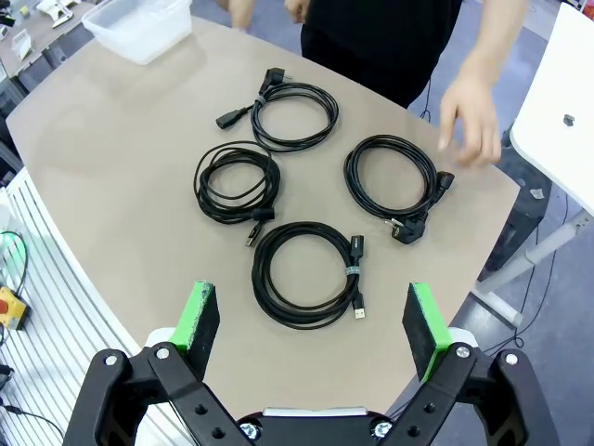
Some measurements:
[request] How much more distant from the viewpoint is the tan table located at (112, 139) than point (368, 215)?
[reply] 10.2 centimetres
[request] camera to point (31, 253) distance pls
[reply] 67.4 centimetres
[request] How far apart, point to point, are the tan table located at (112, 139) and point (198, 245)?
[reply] 32.8 centimetres
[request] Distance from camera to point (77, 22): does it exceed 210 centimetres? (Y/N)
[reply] N
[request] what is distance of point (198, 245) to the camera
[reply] 49.4 centimetres
